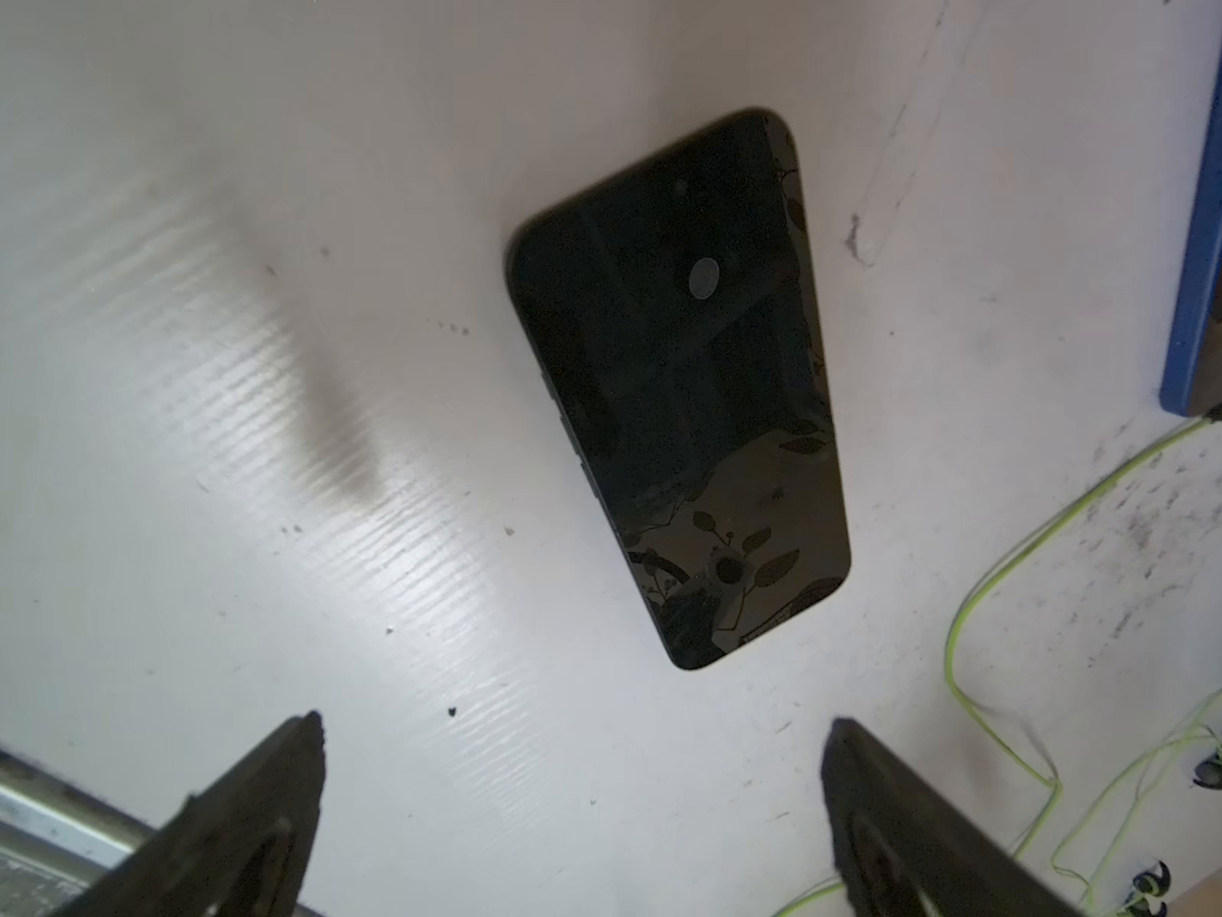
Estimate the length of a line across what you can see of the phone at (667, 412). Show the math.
True span ≈ 7.2 cm
Endpoints: (578, 452), (821, 344)
Span in pixels = √((821 − 578)² + (452 − 344)²) = 266 px
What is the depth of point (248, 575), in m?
0.13
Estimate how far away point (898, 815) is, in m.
0.07
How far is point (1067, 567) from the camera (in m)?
0.23
